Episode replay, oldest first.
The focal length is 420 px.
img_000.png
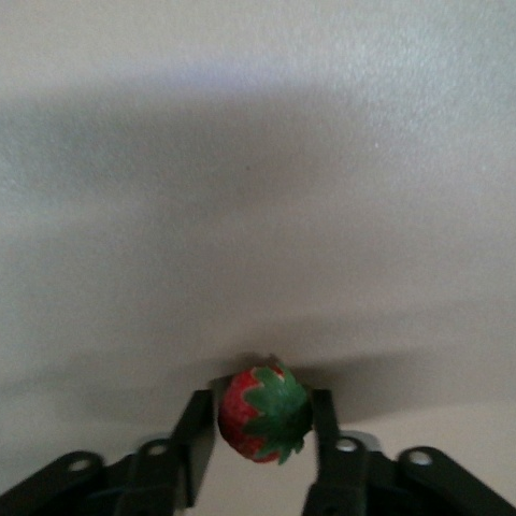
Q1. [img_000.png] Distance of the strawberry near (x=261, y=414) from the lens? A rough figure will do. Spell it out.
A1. fourteen centimetres

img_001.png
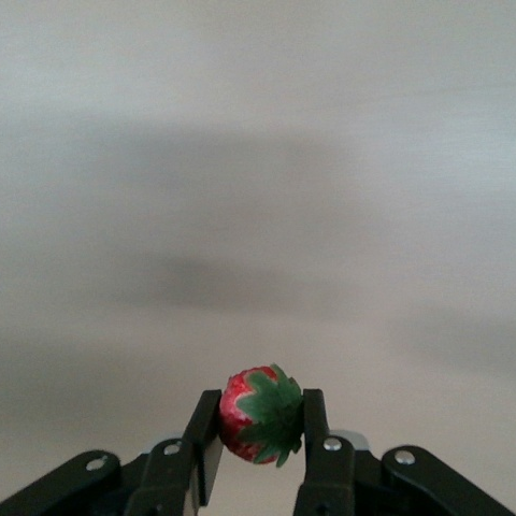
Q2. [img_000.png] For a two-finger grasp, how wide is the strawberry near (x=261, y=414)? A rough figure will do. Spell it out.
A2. three centimetres

